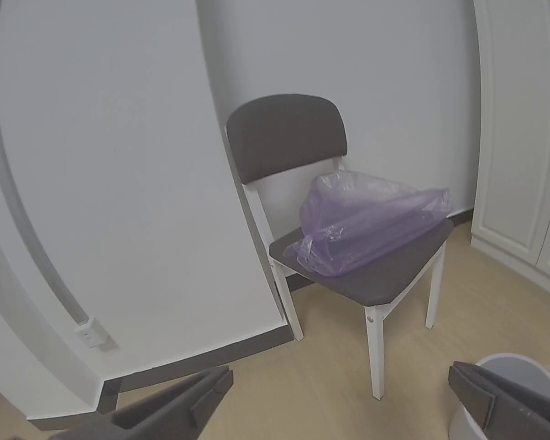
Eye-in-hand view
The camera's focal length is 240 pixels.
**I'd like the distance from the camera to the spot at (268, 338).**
80.4 cm

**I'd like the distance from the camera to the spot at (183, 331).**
74.3 cm

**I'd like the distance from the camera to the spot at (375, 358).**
44.0 cm

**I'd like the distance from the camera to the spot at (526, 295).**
57.7 cm

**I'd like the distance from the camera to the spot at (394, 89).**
87.0 cm

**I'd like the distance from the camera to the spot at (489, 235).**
84.4 cm

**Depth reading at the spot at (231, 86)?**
79.3 cm

